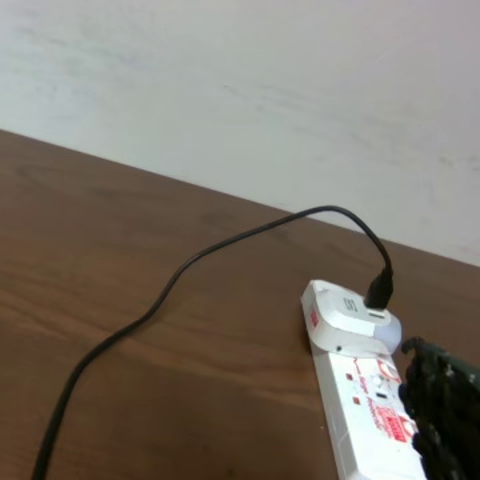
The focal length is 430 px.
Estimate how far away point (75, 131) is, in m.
0.615
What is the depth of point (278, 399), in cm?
30.7
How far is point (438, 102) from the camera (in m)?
0.525
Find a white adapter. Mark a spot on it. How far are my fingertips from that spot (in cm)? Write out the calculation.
Where the fingertips would meet: at (176, 396), depth ~ 9.5 cm
White adapter: at (355, 332), depth ~ 32.8 cm
Forward = object depth - fingertip depth = 32.8 - 9.5 = 23.3 cm
Right of the fingertips ~ 13.6 cm
Down from the fingertips ~ 3.8 cm
Total distance = sqrt(forward**2 + right**2 + down**2) = sqrt(23.3**2 + 13.6**2 + 3.8**2) = 27.2 cm
